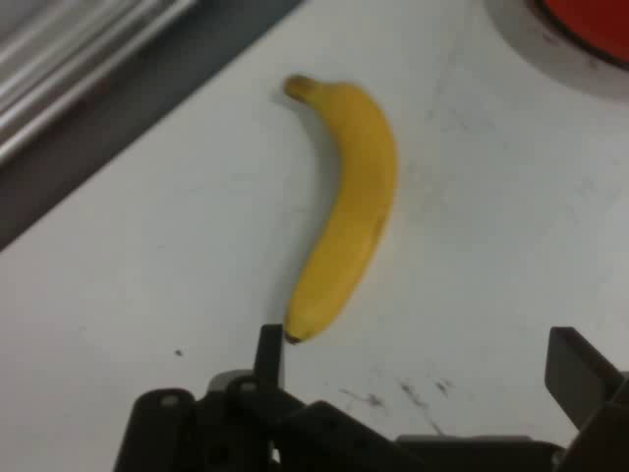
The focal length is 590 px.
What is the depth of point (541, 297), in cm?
38.7
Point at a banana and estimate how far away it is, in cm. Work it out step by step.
Location: (346, 221)
Opposite edges: (340, 83), (340, 313)
Apparent span = 313 − 83 = 230 px
Real span ≈ 15.3 cm
Depth = focal length × real span ÷ apparent span = 590 × 15.3 ÷ 230 = 39.2 cm
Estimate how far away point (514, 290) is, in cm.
39.0
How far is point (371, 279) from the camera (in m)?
0.40
